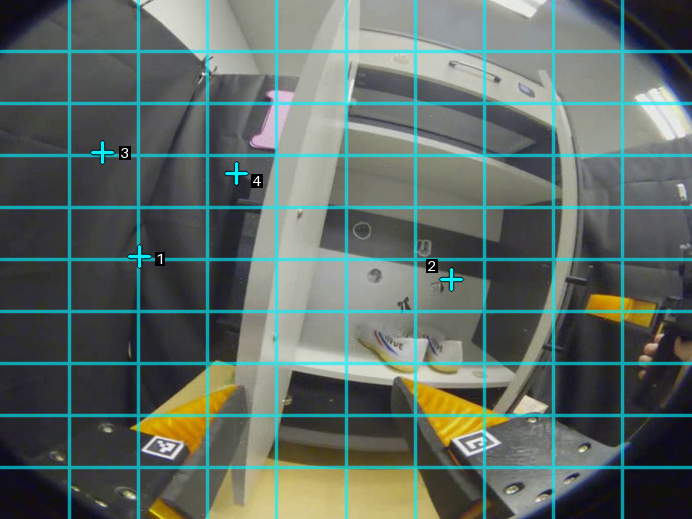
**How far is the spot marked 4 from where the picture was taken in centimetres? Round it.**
92 centimetres.

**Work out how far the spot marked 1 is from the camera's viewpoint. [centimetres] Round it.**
81 centimetres.

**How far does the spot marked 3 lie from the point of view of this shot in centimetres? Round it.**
53 centimetres.

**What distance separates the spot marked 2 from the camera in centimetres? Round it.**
74 centimetres.

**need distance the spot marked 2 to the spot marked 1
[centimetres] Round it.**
109 centimetres.

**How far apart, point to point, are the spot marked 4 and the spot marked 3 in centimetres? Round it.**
52 centimetres.

